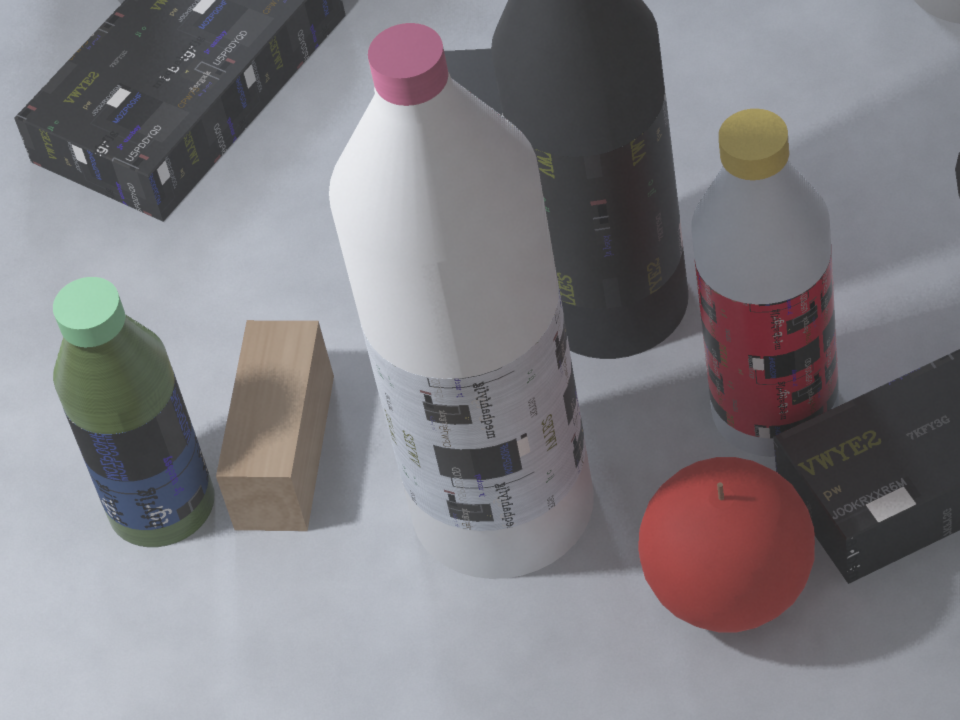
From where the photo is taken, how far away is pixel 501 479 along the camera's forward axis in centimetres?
129.2

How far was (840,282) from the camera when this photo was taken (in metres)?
1.436

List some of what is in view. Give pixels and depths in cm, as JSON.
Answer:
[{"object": "block", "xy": [275, 426], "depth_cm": 136.9}]

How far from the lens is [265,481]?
4.443 feet

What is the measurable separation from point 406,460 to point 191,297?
225mm

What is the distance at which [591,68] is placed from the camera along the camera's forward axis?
4.173 feet

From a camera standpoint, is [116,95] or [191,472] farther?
[116,95]

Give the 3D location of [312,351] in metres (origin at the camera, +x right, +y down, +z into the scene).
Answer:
(-0.081, -0.004, 1.394)

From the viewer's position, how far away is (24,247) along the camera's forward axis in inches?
59.88

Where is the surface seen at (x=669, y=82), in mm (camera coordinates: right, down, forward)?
(101, -147, 1534)

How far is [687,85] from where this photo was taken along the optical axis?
5.022ft

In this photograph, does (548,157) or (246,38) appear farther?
(246,38)

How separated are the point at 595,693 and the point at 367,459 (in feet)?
0.584

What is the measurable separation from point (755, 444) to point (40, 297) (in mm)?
388

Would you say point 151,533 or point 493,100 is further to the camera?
point 493,100

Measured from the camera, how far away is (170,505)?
1368 mm

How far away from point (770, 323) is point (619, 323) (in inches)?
4.90

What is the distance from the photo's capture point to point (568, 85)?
1276mm
